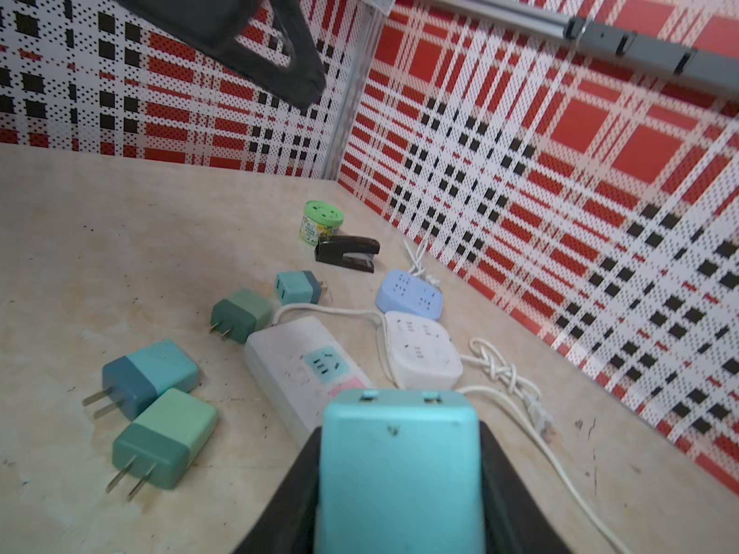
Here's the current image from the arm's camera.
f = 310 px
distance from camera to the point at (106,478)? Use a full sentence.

Along the camera's viewing axis, the point at (106,478) is 21 centimetres out.

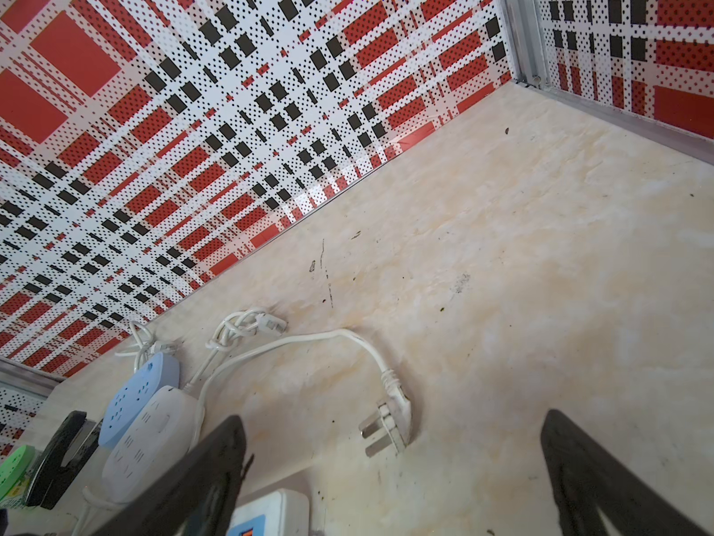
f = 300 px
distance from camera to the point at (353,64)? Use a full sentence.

Along the camera's viewing axis, the point at (353,64) is 47 centimetres out.

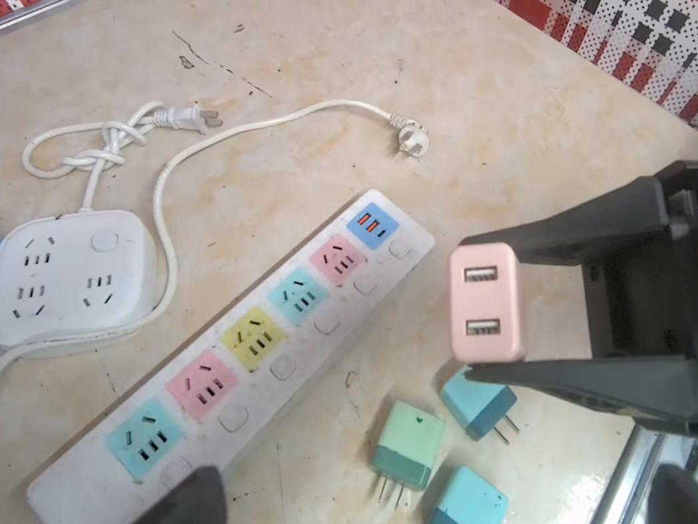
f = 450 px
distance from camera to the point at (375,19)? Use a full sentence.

Along the camera's viewing axis, the point at (375,19) is 57 centimetres out.

